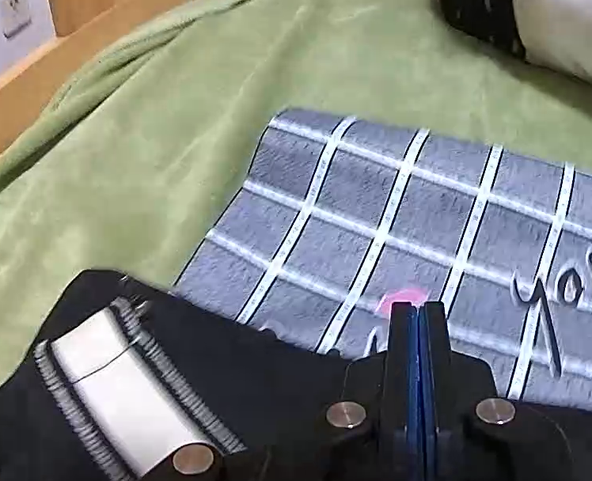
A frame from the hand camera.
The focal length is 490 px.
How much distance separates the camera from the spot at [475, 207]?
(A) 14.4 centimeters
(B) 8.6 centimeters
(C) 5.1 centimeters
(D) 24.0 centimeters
(D) 24.0 centimeters
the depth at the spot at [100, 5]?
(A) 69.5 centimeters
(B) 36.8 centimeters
(B) 36.8 centimeters
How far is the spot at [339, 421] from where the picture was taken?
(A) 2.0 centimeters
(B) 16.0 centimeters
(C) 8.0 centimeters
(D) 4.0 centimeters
(C) 8.0 centimeters
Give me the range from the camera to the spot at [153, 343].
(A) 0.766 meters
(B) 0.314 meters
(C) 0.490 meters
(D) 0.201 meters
(D) 0.201 meters
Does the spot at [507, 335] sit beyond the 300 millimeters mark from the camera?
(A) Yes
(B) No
(B) No
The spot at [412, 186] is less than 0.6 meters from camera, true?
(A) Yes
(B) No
(A) Yes
